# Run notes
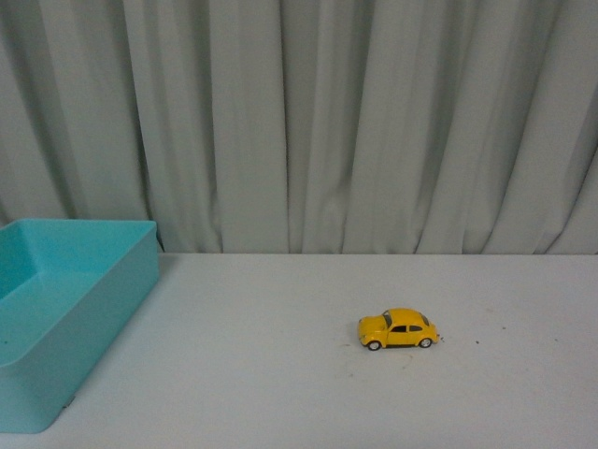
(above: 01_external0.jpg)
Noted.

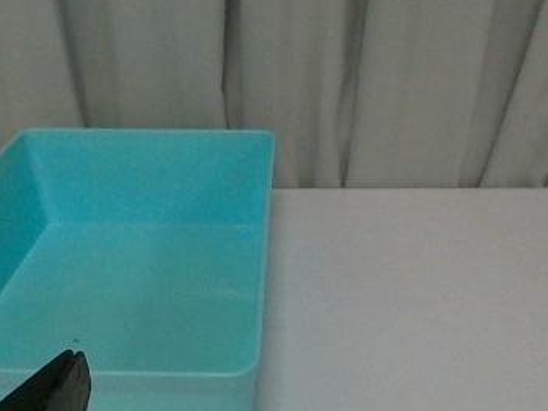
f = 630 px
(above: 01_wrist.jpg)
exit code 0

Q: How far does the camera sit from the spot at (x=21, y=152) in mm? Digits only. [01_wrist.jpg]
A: 564
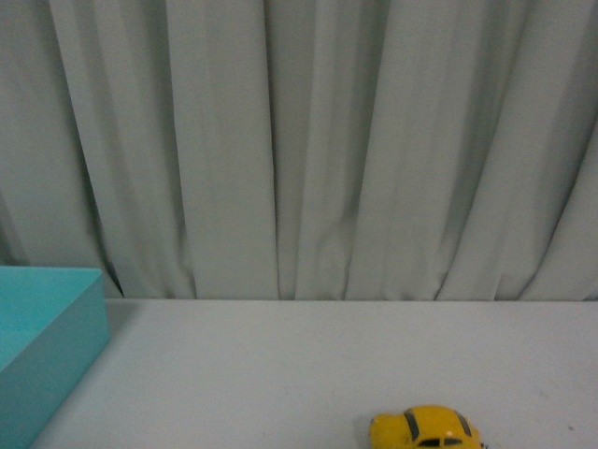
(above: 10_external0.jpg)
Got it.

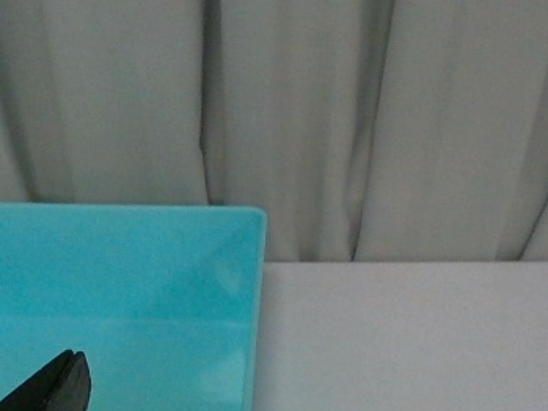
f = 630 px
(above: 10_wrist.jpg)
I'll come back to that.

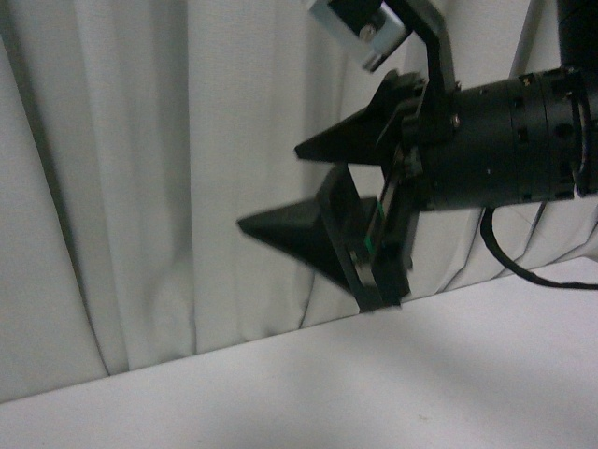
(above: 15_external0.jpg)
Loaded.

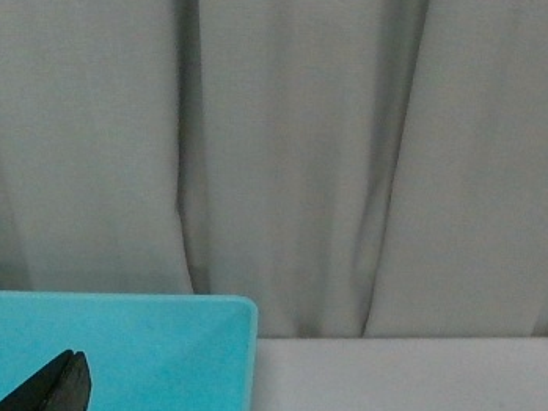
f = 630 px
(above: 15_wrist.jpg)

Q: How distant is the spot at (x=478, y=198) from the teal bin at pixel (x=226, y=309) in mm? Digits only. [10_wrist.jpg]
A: 223
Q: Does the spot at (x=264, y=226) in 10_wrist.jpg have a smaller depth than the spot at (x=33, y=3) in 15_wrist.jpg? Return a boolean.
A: False
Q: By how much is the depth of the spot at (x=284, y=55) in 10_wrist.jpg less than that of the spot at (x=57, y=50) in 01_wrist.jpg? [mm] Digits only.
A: 140
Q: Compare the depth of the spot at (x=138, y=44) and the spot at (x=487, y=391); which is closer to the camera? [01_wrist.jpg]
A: spot at (x=487, y=391)
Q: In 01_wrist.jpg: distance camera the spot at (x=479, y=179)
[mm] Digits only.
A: 683
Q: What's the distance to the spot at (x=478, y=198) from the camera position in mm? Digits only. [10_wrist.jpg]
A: 513
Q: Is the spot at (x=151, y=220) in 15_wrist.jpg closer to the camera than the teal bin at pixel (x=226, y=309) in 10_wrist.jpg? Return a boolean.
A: True
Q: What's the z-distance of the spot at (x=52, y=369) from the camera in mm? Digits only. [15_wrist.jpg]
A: 90
